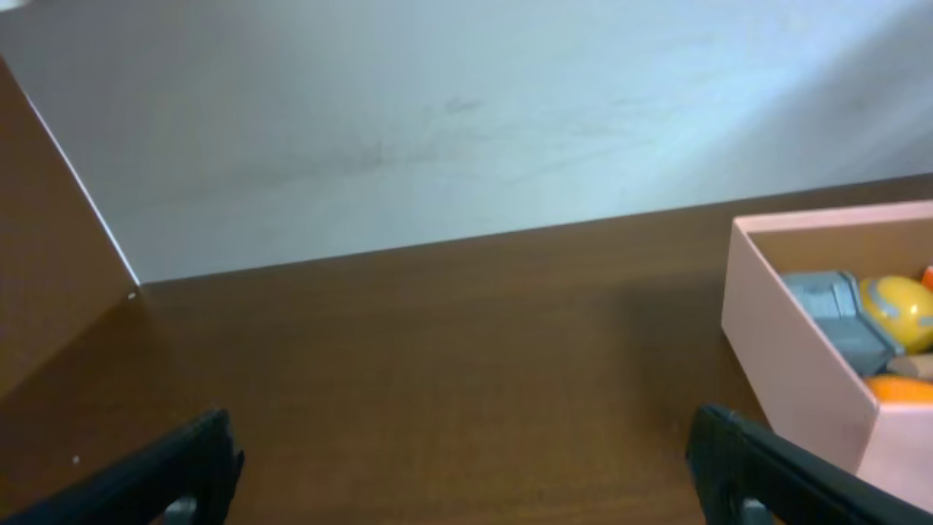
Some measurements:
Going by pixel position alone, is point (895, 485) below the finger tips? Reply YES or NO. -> YES
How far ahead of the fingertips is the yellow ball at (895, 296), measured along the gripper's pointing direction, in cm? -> approx. 20.5 centimeters
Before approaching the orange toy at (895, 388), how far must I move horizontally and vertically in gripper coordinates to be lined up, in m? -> right by 0.230 meters, down by 0.099 meters
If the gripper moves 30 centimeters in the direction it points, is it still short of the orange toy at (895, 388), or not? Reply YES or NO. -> NO
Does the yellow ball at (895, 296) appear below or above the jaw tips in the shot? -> above
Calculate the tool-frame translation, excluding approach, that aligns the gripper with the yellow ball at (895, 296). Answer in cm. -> right by 28.9 centimeters, down by 8.7 centimeters
